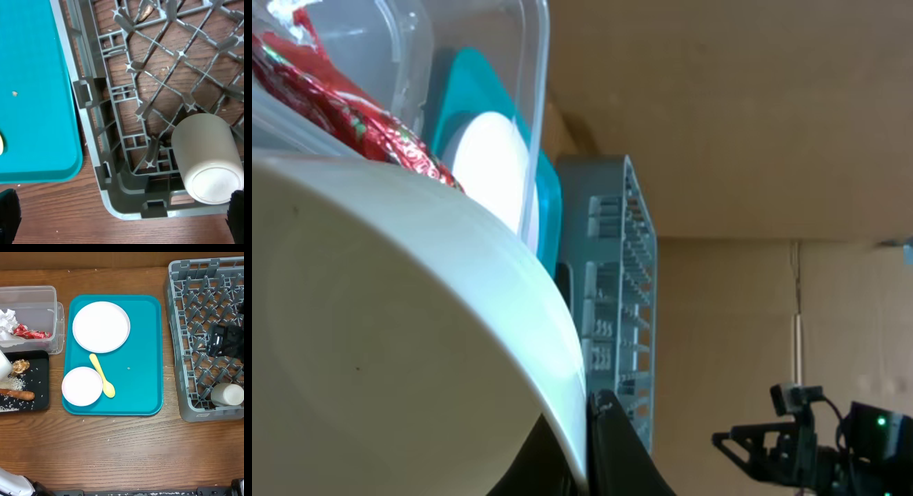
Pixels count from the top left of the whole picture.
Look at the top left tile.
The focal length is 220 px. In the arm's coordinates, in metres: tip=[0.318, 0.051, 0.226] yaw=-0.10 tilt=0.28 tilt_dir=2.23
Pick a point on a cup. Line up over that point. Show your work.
Cup: pixel (206, 157)
Spot straight below the gripper: (155, 110)
Error right in the picture ≈ 0.055 m
Error up in the picture ≈ -0.025 m
Picture right, in the arm's axes = (cos(yaw), sin(yaw)) = (cos(-0.10), sin(-0.10)) = (0.995, -0.100)
Picture up, in the arm's axes = (-sin(yaw), cos(yaw)) = (0.100, 0.995)
Move = error right · picture right + error up · picture up = 0.055 · (0.995, -0.100) + (-0.025) · (0.100, 0.995) = (0.052, -0.030) m
Goal = tip + move = (0.318, 0.051) + (0.052, -0.030) = (0.370, 0.021) m
Distance to move = √(0.052² + (-0.030)²) = 0.060 m
Lined up before moving (within 0.02 m)? 0.060 ≥ 0.02, so no
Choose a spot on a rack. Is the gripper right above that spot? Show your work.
Rack: pixel (111, 183)
Spot straight below the gripper: (155, 110)
Error right in the picture ≈ -0.044 m
Error up in the picture ≈ -0.076 m
Picture right, in the arm's axes = (cos(yaw), sin(yaw)) = (cos(-0.10), sin(-0.10)) = (0.995, -0.100)
Picture up, in the arm's axes = (-sin(yaw), cos(yaw)) = (0.100, 0.995)
Move = error right · picture right + error up · picture up = -0.044 · (0.995, -0.100) + (-0.076) · (0.100, 0.995) = (-0.051, -0.071) m
Goal = tip + move = (0.318, 0.051) + (-0.051, -0.071) = (0.267, -0.020) m
Distance to move = √((-0.051)² + (-0.071)²) = 0.087 m
Lined up (within 0.02 m)? 0.087 ≥ 0.02, so no
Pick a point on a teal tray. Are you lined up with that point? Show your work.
Teal tray: pixel (44, 101)
Spot straight below the gripper: (155, 110)
Error right in the picture ≈ -0.174 m
Error up in the picture ≈ 0.005 m
Picture right, in the arm's axes = (cos(yaw), sin(yaw)) = (cos(-0.10), sin(-0.10)) = (0.995, -0.100)
Picture up, in the arm's axes = (-sin(yaw), cos(yaw)) = (0.100, 0.995)
Move = error right · picture right + error up · picture up = -0.174 · (0.995, -0.100) + 0.005 · (0.100, 0.995) = (-0.173, 0.022) m
Goal = tip + move = (0.318, 0.051) + (-0.173, 0.022) = (0.145, 0.073) m
Distance to move = √((-0.173)² + 0.022²) = 0.174 m
Lined up (within 0.02 m)? 0.174 ≥ 0.02, so no
